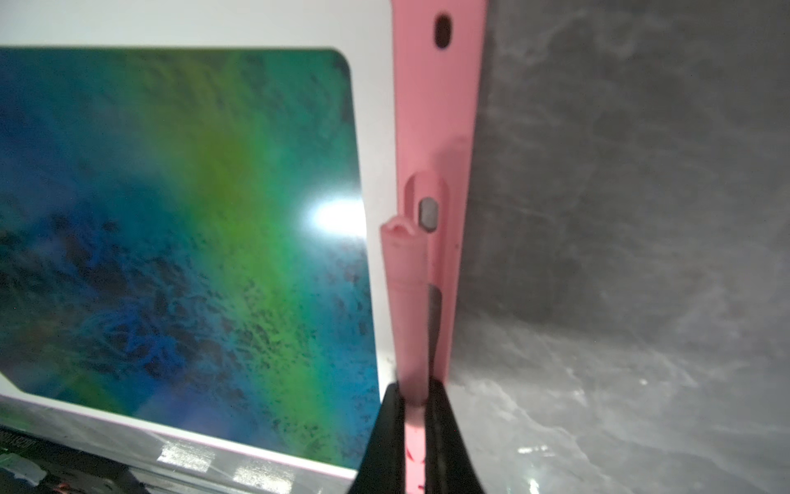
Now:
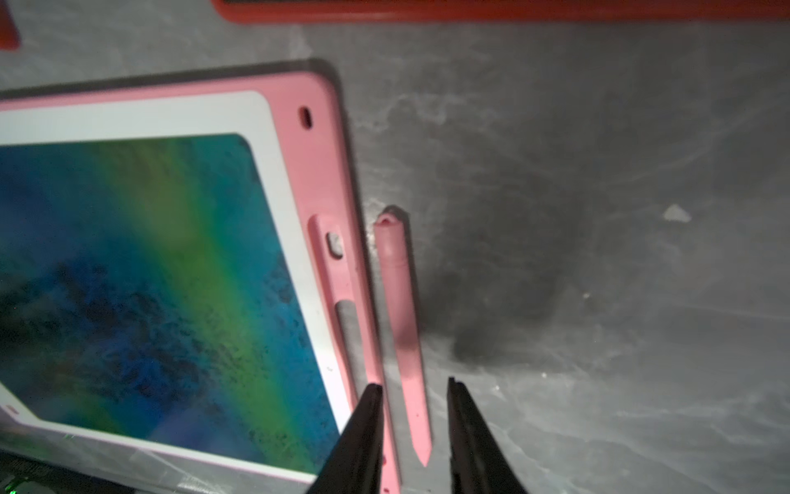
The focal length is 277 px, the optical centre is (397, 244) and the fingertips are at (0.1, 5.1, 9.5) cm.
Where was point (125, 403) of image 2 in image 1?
[127, 381]
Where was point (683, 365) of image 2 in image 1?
out of view
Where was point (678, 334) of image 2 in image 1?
out of view
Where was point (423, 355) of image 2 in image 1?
[502, 352]
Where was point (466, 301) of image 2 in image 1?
[578, 293]
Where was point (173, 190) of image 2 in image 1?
[226, 127]
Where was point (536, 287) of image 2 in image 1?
[674, 283]
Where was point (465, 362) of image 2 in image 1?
[553, 362]
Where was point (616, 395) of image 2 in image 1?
[723, 409]
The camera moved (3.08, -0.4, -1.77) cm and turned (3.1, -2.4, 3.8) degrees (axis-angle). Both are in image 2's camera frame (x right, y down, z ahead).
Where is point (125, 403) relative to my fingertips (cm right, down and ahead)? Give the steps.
In image 1: (127, 381)
Lens distortion: small
Without the rotation = (127, 381) rotated by (-3.1, 2.4, -3.8) degrees = (151, 412)
Disparity in x = 151 - 125 = 26 px
Pixels from centre = 151 - 397 = -246 px
Depth = (focal length × move right - pixels from centre × move ahead) / disparity = (277 × 3.08 - (-246) × (-1.77)) / 26 = (853.16 - 435.42) / 26 = 417.74 / 26 = 16.1 cm
Right of the camera ≈ -15.9 cm
Down from the camera ≈ 8.6 cm
Offset = (right, down, depth) - fingertips = (-15.9, 8.6, 16.1) - (0.1, 5.1, 9.5) = (-16.0, 3.5, 6.6) cm
Between the fingers? no
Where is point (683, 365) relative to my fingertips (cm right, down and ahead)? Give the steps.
In image 1: out of view, so can't triangulate
Depth by eye ≈ 8.7 cm
Right of the camera ≈ 9.0 cm
Down from the camera ≈ 3.5 cm
Offset = (right, down, depth) - fingertips = (9.0, 3.5, 8.7) - (0.1, 5.1, 9.5) = (8.9, -1.6, -0.8) cm
Between the fingers? no
